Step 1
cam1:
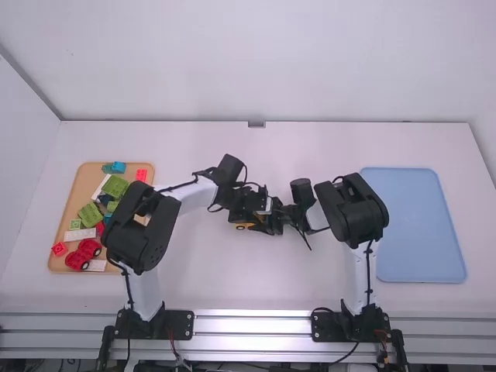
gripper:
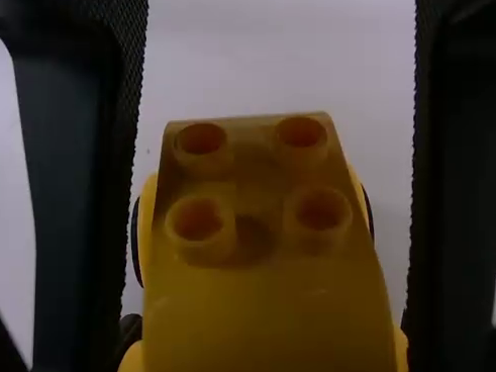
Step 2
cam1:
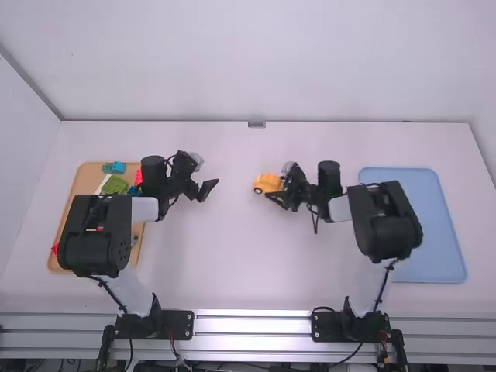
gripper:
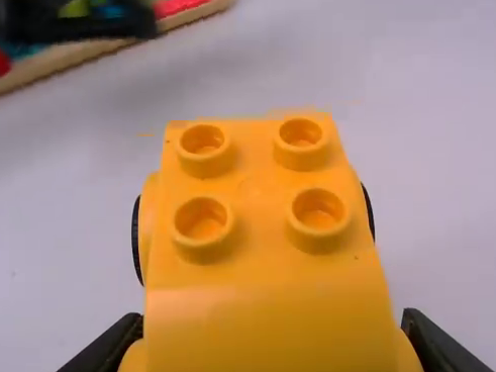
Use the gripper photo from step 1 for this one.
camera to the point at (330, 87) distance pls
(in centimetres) 18.1
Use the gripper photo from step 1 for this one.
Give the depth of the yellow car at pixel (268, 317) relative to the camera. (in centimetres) 5.8
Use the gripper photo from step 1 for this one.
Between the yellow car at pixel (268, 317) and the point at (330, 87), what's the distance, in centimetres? 14.4
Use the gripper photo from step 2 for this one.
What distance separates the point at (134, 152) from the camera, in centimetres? 28.1
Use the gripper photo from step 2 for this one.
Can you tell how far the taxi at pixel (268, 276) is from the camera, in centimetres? 6.2
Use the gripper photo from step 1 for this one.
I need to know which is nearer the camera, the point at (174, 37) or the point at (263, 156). point at (263, 156)
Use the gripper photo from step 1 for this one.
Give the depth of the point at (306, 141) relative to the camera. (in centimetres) 7.5
